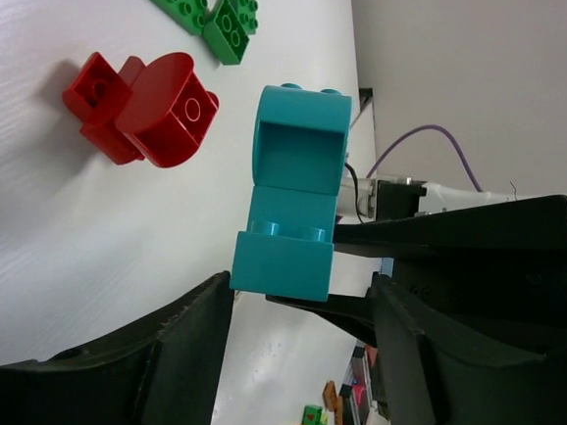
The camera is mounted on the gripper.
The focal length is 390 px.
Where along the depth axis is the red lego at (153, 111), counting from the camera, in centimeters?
The distance from the camera to the red lego at (153, 111) is 20.7 cm.
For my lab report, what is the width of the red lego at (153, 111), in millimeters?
From the image, the width of the red lego at (153, 111) is estimated at 61 mm.
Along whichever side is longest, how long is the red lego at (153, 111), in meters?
The physical length of the red lego at (153, 111) comes to roughly 0.086 m.
